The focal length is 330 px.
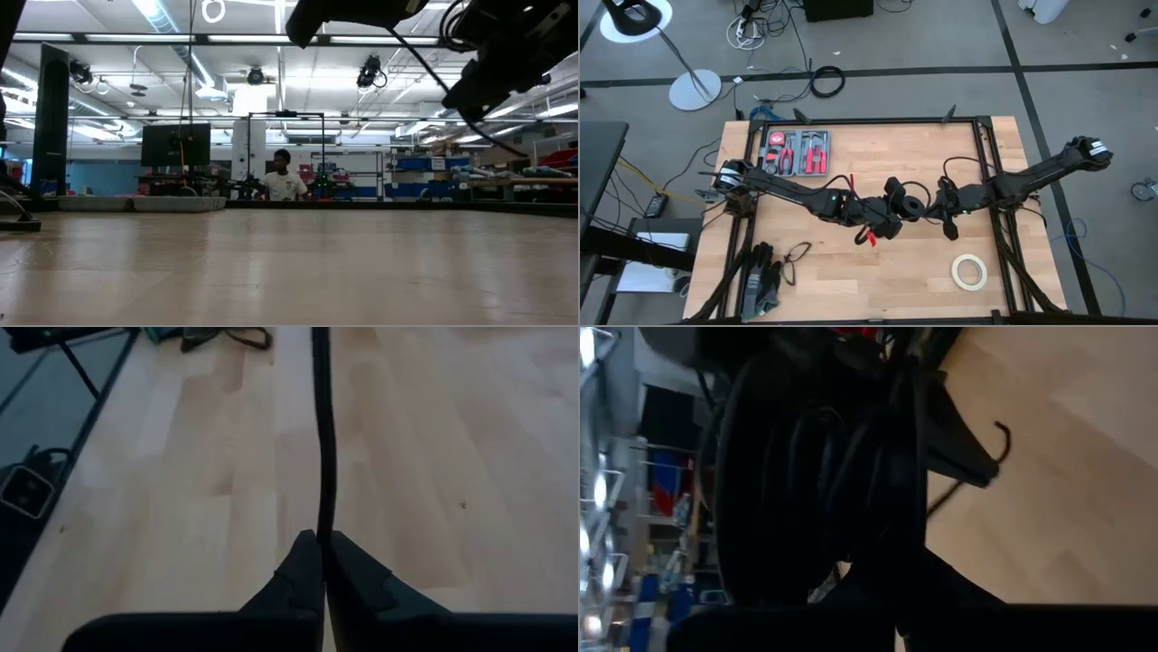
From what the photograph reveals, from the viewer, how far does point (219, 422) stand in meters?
0.374

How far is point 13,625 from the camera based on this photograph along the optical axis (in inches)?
10.73

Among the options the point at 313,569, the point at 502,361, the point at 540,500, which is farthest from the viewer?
the point at 502,361

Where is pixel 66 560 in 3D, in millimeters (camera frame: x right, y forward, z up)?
(-208, 303, -66)

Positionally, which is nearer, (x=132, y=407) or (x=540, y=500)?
(x=540, y=500)

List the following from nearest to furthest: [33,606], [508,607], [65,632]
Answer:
1. [508,607]
2. [65,632]
3. [33,606]

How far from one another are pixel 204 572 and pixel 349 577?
21.0 centimetres

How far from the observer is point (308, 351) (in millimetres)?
418

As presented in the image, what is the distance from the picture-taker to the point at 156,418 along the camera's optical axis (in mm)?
408

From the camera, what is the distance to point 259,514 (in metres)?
0.282

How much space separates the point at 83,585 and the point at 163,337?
42.0 cm

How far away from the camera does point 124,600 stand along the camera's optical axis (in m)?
0.262

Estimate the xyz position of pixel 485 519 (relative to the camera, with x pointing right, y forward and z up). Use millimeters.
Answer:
(141, 233, -22)

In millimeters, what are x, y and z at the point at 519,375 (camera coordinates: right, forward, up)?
(222, 309, 110)

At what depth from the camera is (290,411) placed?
1.168ft

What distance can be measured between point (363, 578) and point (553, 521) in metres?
0.223

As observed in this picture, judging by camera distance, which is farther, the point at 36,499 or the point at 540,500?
the point at 36,499

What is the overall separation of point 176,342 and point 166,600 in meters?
0.429

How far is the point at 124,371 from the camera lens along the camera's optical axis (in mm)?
505

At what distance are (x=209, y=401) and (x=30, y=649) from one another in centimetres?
29.7

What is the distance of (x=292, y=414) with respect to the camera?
0.352 m

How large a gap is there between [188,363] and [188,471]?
0.219 metres

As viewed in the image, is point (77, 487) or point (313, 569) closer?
point (313, 569)
